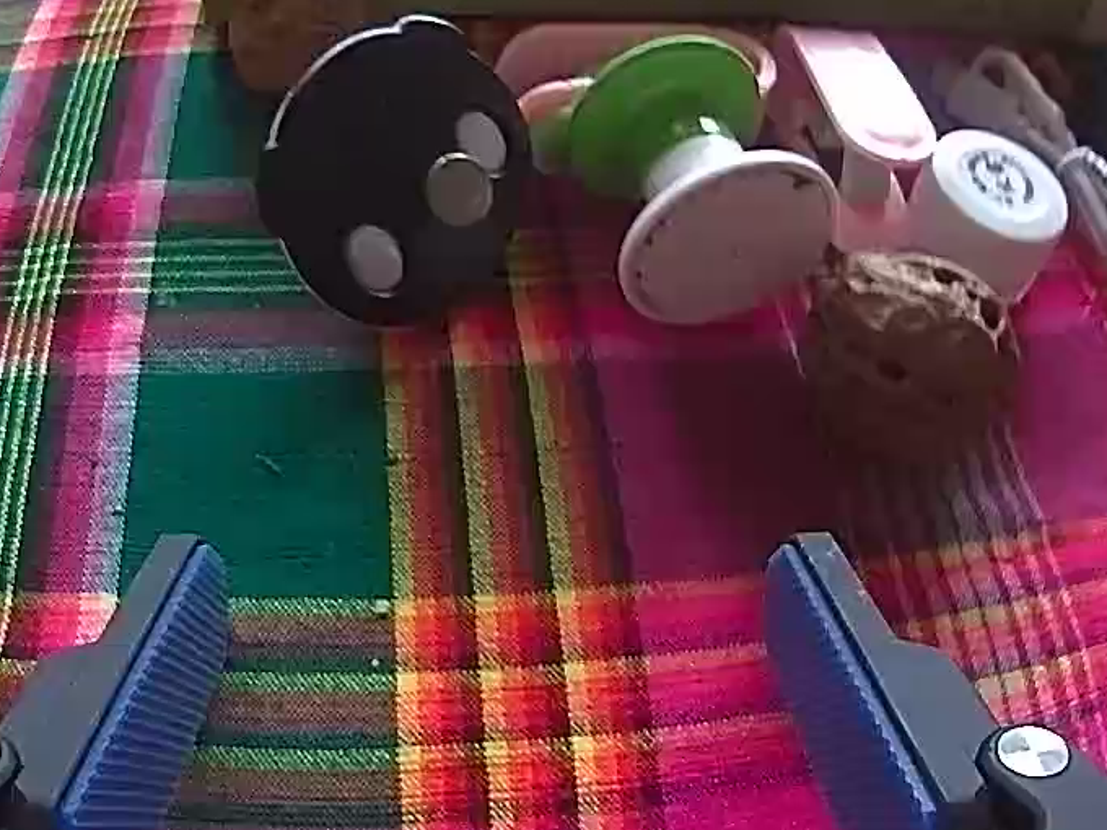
Operator: Ranked by vertical place in the image, with rank 1 nearest the top edge, which of the brown bumpy ball located at [910, 353] or the white round cap located at [992, 207] has the higher-numbered rank? Format: JSON
Robot: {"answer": "the brown bumpy ball"}
Operator: If a bug swapped left and right in a detector, which object would it wrongly call the left one, the brown bumpy ball located at [910, 353] or the black disc located at [393, 191]? Format: JSON
Robot: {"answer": "the brown bumpy ball"}
Operator: Suppose the white round cap located at [992, 207] gets packed so it sits right over the black disc located at [393, 191]. In the photo, does the white round cap located at [992, 207] move left or right? Format: JSON
Robot: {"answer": "left"}
